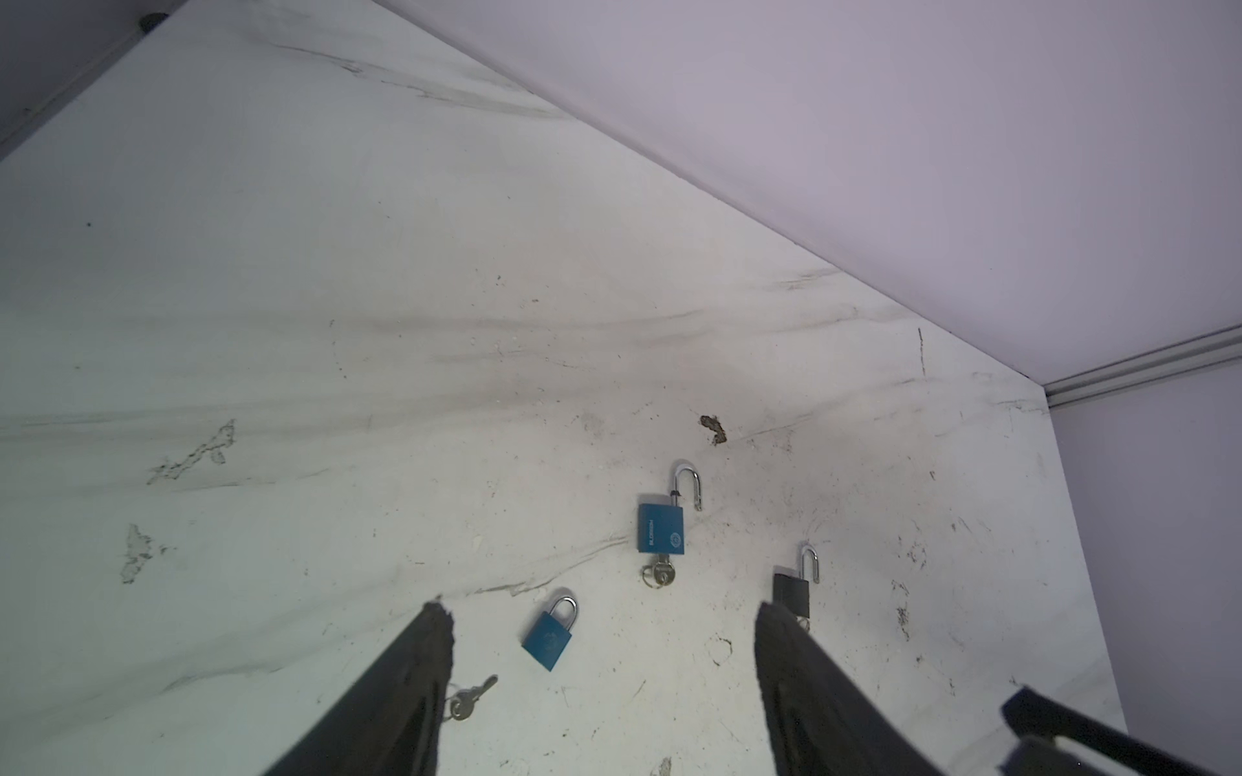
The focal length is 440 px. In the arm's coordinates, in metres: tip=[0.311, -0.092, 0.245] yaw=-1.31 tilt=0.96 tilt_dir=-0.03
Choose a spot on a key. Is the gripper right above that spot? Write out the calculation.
Key: at (463, 701)
Spot straight below the gripper: (472, 612)
Error right in the image: about 0.001 m
Error up in the image: about -0.047 m
Image right, in the arm's axes = (cos(yaw), sin(yaw)) = (cos(-1.31), sin(-1.31)) = (0.258, -0.966)
Image up, in the arm's axes = (-sin(yaw), cos(yaw)) = (0.966, 0.258)
Move = error right * image right + error up * image up = 0.001 * (0.258, -0.966) + (-0.047) * (0.966, 0.258) = (-0.045, -0.013) m
Goal = tip + move = (0.311, -0.092) + (-0.045, -0.013) = (0.266, -0.105) m
Distance to move = sqrt((-0.045)^2 + (-0.013)^2) = 0.047 m
Lined up (within 0.02 m)? 0.047 >= 0.02, so no
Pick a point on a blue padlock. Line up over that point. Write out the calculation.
Blue padlock: at (545, 642)
Spot straight below the gripper: (472, 612)
Error right in the image: about 0.048 m
Error up in the image: about -0.017 m
Image right, in the arm's axes = (cos(yaw), sin(yaw)) = (cos(-1.31), sin(-1.31)) = (0.258, -0.966)
Image up, in the arm's axes = (-sin(yaw), cos(yaw)) = (0.966, 0.258)
Move = error right * image right + error up * image up = 0.048 * (0.258, -0.966) + (-0.017) * (0.966, 0.258) = (-0.004, -0.051) m
Goal = tip + move = (0.311, -0.092) + (-0.004, -0.051) = (0.307, -0.143) m
Distance to move = sqrt((-0.004)^2 + (-0.051)^2) = 0.051 m
Already lined up (within 0.02 m)? 0.051 >= 0.02, so no
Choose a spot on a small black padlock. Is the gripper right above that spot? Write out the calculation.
Small black padlock: at (791, 591)
Spot straight below the gripper: (472, 612)
Error right in the image: about 0.261 m
Error up in the image: about 0.010 m
Image right, in the arm's axes = (cos(yaw), sin(yaw)) = (cos(-1.31), sin(-1.31)) = (0.258, -0.966)
Image up, in the arm's axes = (-sin(yaw), cos(yaw)) = (0.966, 0.258)
Move = error right * image right + error up * image up = 0.261 * (0.258, -0.966) + 0.010 * (0.966, 0.258) = (0.077, -0.250) m
Goal = tip + move = (0.311, -0.092) + (0.077, -0.250) = (0.388, -0.342) m
Distance to move = sqrt(0.077^2 + (-0.250)^2) = 0.262 m
Lined up (within 0.02 m)? 0.262 >= 0.02, so no
